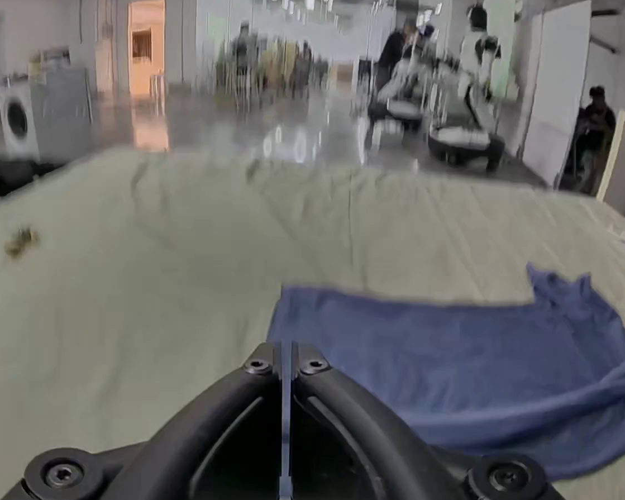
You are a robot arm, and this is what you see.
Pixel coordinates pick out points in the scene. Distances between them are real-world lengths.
The vector from the spot at (549, 120) to the spot at (471, 176) has a length of one thousand one hundred three millimetres.
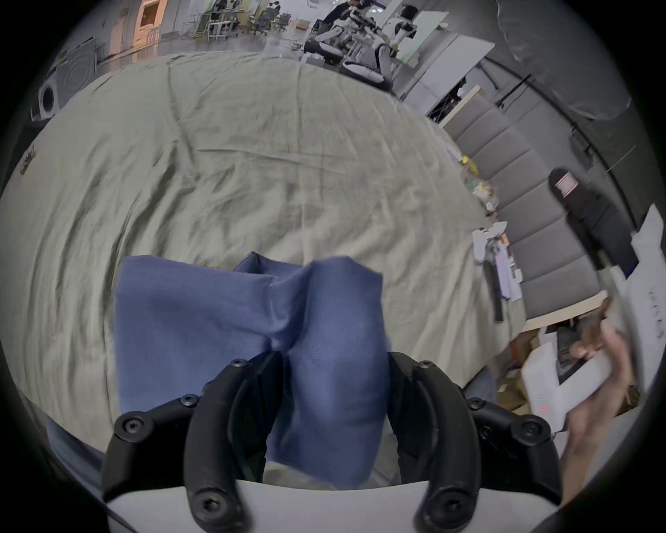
The vector from the spot at (484, 365) to the spot at (257, 196) has a length of five hundred nine millimetres.
